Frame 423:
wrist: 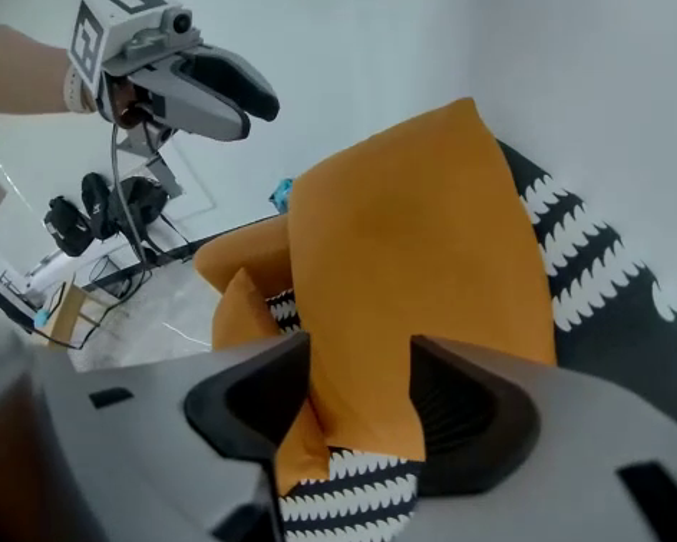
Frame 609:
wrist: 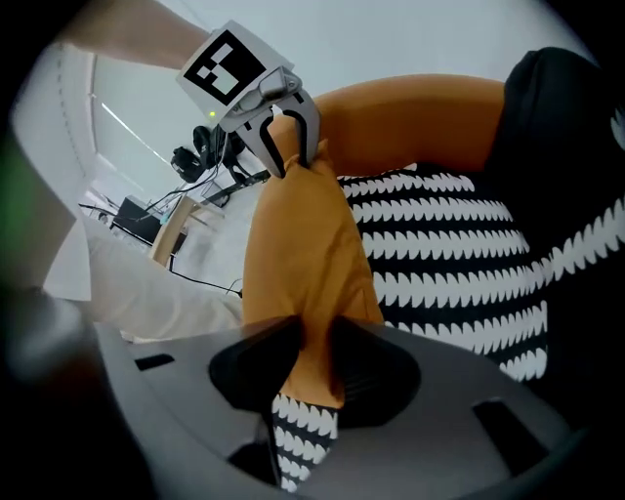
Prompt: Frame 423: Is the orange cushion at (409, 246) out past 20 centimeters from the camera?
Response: yes

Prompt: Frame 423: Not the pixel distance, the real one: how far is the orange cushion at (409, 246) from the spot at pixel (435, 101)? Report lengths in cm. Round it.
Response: 43 centimeters

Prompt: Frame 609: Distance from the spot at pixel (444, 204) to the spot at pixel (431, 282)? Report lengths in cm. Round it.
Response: 15 centimeters

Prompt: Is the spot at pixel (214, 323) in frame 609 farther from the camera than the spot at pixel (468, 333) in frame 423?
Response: yes

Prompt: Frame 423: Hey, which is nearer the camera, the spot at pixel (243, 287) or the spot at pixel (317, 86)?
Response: the spot at pixel (243, 287)

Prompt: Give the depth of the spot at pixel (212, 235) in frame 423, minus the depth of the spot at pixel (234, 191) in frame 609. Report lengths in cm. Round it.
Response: -28 centimeters

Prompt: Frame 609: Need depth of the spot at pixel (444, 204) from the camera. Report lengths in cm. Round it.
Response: 21 centimeters

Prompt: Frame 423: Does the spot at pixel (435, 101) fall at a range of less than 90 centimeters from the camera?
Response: yes

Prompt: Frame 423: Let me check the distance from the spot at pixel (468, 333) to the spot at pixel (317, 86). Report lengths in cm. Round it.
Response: 94 centimeters

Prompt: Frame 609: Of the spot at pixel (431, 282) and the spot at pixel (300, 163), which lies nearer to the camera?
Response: the spot at pixel (431, 282)

